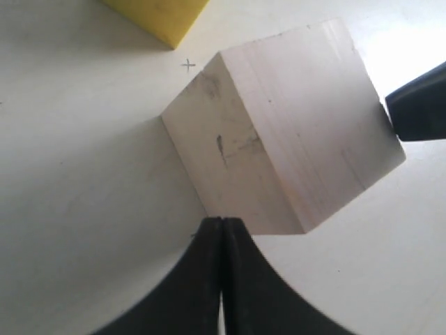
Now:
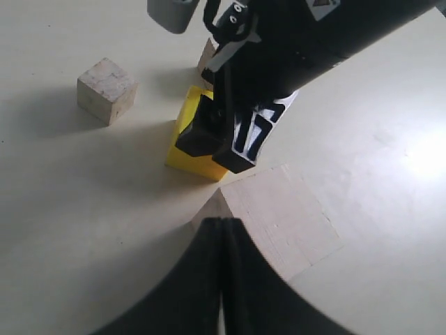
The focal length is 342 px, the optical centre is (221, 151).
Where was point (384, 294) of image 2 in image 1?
[390, 210]
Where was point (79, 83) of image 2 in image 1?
out of view
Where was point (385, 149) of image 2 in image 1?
[417, 29]
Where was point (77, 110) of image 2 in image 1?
out of view
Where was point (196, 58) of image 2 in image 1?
out of view
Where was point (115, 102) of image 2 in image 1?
out of view
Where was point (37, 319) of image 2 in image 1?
out of view
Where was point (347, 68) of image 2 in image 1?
out of view
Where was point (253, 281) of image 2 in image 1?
on the gripper
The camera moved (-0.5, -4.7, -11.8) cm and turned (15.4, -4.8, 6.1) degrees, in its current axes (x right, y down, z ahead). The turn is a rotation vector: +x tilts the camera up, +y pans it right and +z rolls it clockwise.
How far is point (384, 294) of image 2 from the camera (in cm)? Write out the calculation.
In image 1: (390, 210)
Lens distortion: small
With the camera's turn undone = (390, 210) rotated by (-15.4, 4.8, -6.1) degrees = (455, 294)
Disparity in x = 455 - 384 = 71 px
Pixels from centre = 455 - 221 = 234 px
Depth = (focal length * move right - pixels from centre * move ahead) / disparity = (342 * (-0.5) - 234 * (-11.8)) / 71 = (-171 - (-2761.2)) / 71 = 2590.2 / 71 = 36.5 cm
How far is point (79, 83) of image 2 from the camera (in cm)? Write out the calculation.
In image 1: out of view, so can't triangulate
Depth by eye: about 31.5 cm
